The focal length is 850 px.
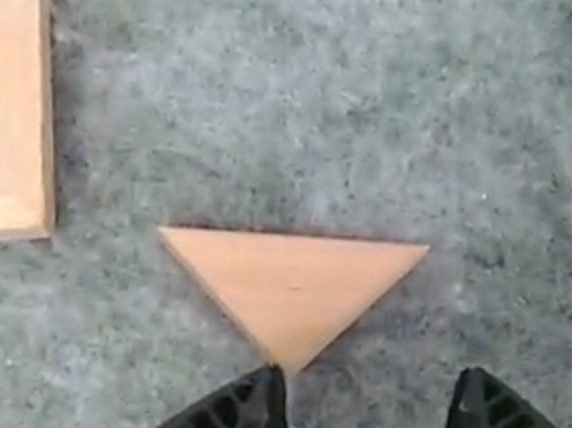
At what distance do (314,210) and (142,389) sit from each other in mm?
45

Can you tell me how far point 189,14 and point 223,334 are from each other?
0.063 m

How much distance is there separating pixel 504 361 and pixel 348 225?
0.039m

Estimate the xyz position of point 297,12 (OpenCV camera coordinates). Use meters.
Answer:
(0.002, -0.040, 0.171)

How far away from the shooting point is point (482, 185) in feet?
0.546

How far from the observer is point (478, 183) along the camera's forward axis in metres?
0.166

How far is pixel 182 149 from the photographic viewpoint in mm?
162

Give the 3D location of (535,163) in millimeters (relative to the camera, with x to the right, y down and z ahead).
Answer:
(49, -10, 169)

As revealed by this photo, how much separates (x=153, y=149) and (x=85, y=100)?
1.5 centimetres

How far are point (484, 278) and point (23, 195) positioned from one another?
0.085 m

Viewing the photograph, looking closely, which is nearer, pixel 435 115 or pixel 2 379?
pixel 2 379

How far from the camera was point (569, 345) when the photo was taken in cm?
16.1

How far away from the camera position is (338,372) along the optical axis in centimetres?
15.5

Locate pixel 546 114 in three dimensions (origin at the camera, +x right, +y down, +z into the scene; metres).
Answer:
(0.052, -0.020, 0.171)

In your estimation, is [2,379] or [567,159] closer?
[2,379]

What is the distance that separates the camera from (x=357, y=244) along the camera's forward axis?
0.153m

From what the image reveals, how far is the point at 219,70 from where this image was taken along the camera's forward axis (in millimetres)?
166

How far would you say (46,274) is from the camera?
0.504 ft

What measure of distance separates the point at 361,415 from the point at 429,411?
0.042 feet

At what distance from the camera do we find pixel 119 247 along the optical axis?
156 mm
